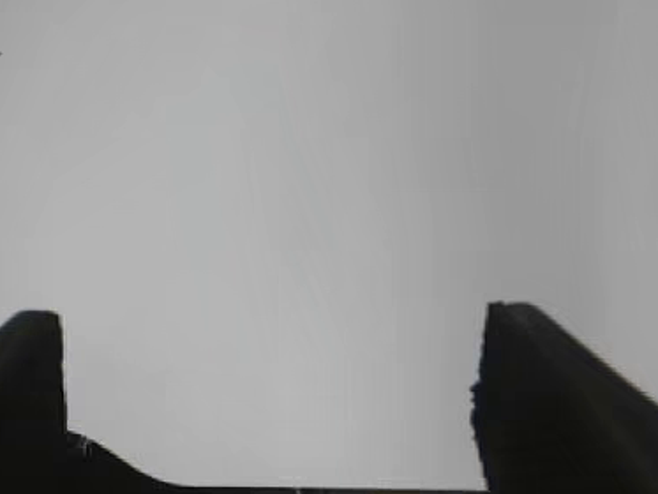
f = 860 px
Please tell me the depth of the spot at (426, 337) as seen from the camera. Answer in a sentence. Along the camera's viewing axis, the spot at (426, 337) is 0.376 m out.
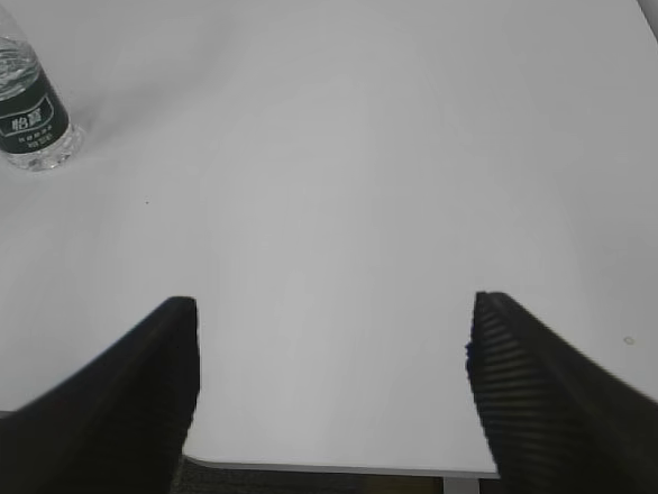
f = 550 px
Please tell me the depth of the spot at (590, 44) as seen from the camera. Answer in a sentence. Along the camera's viewing axis, the spot at (590, 44) is 0.570 m out.
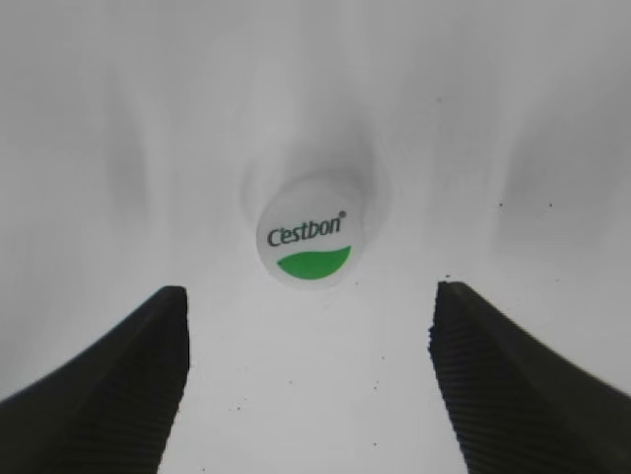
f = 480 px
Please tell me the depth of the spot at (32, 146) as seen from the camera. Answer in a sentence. Along the camera's viewing axis, the spot at (32, 146) is 0.136 m out.
